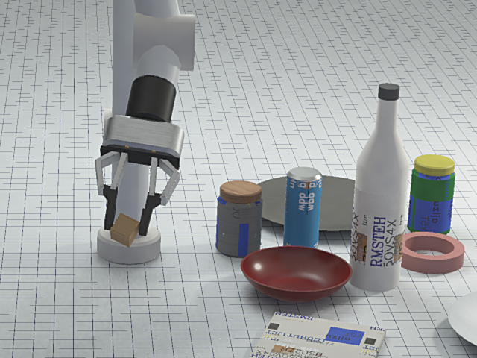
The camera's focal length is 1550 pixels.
| the bowl at x=296, y=272 depth (from camera) | 2.29 m |
| the can at x=302, y=207 depth estimate | 2.31 m |
| the bowl at x=296, y=272 ↔ the can at x=302, y=207 distance | 0.10 m |
| pixel x=313, y=270 vs pixel x=203, y=68 closest | pixel x=313, y=270 |
| the jar at x=238, y=218 z distance from camera | 2.32 m |
| viewer distance to pixel x=313, y=247 | 2.35 m |
| pixel x=313, y=247–the jar at x=238, y=218 distance | 0.12 m |
| pixel x=8, y=334 z-depth | 2.07 m |
